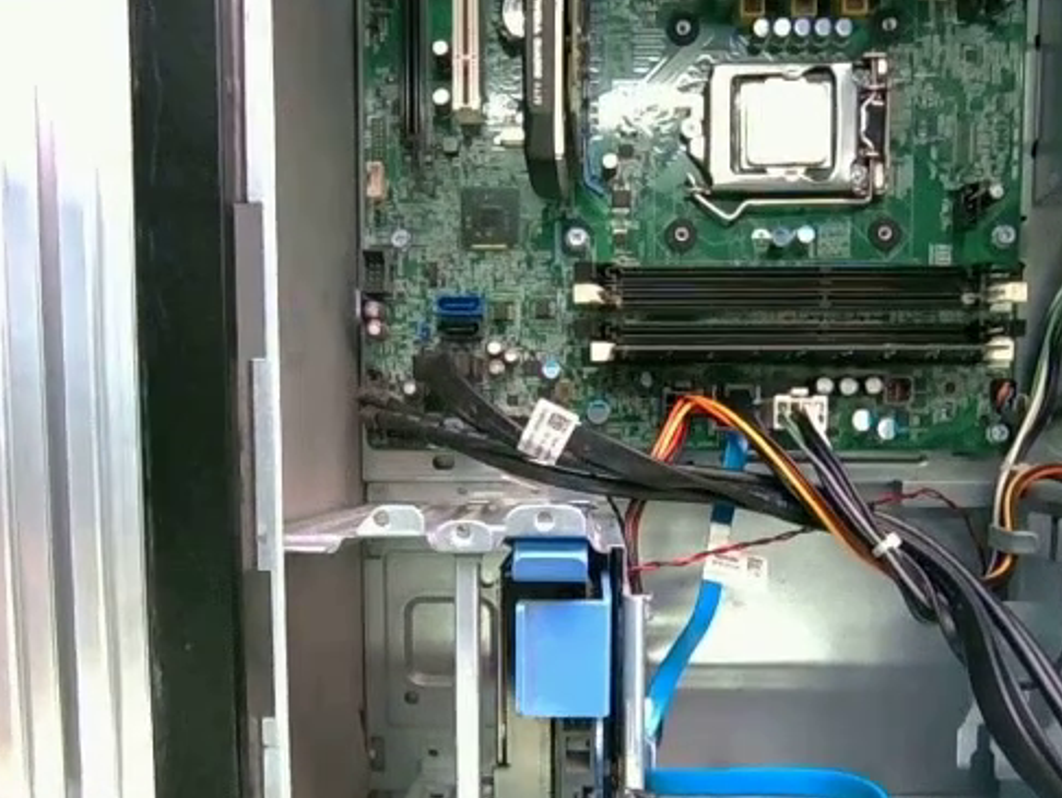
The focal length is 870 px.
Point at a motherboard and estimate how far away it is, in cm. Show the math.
Location: (650, 189)
Endpoints: (363, 215), (1021, 215)
Apparent span = 1021 - 363 = 658 px
Real span ≈ 24.3 cm
Depth = focal length · real span / apparent span = 870 · 24.3 / 658 = 32.1 cm
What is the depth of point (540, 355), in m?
0.33
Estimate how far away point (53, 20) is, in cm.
34.3
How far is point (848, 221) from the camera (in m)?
0.32
